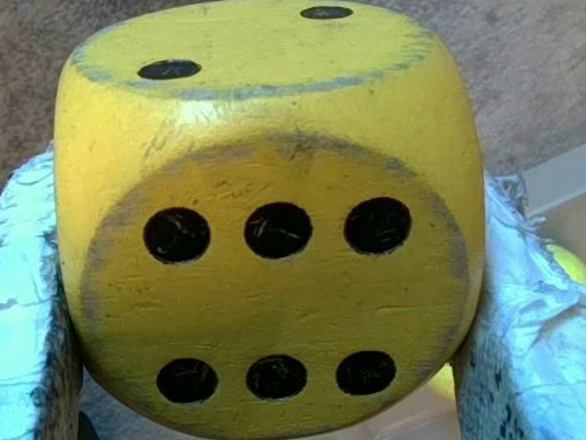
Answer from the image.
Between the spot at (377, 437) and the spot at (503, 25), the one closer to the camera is the spot at (503, 25).
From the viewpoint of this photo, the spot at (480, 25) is 51 cm away.
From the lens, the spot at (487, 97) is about 52 cm away.
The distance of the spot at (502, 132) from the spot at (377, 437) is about 24 cm.
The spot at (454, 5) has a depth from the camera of 50 cm.
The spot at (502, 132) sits 53 cm from the camera.
